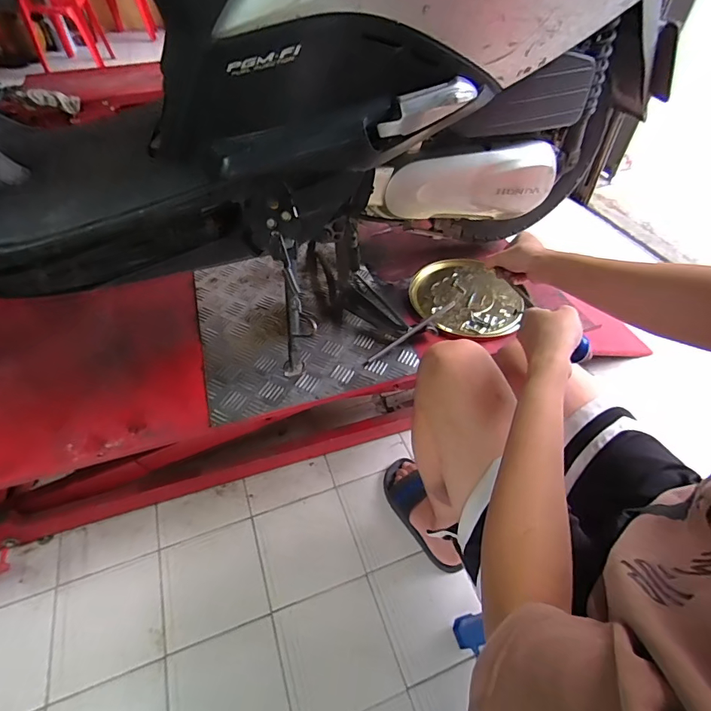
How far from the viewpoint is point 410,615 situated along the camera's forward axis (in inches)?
32.47

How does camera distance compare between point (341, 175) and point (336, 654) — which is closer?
point (341, 175)

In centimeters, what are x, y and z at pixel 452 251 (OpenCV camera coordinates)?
(24.8, -26.5, 108.4)

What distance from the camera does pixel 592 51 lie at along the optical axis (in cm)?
68.2

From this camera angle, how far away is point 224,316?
91.3 centimetres

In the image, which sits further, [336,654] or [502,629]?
[336,654]

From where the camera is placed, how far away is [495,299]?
93.7 cm

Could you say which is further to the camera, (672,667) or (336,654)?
(336,654)

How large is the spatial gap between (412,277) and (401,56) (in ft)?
1.721

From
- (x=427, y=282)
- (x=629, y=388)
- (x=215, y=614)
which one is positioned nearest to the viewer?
(x=215, y=614)

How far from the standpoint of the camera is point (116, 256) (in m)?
0.607

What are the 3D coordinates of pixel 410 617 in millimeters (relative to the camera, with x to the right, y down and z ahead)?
(108, 509, 823)

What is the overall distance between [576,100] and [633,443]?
0.541 metres

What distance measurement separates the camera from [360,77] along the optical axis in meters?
0.534

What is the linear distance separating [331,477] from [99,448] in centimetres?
50.0

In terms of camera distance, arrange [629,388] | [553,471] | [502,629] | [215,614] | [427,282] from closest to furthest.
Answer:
[502,629]
[553,471]
[215,614]
[427,282]
[629,388]

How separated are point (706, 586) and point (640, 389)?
104.9 centimetres

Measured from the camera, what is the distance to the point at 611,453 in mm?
578

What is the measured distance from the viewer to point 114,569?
87.3cm

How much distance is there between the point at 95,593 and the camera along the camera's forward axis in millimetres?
842

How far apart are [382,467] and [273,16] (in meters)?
0.863

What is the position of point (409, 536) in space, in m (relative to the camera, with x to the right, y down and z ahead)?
(0.116, 0.389, 0.910)

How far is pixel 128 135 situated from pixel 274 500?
0.787 m
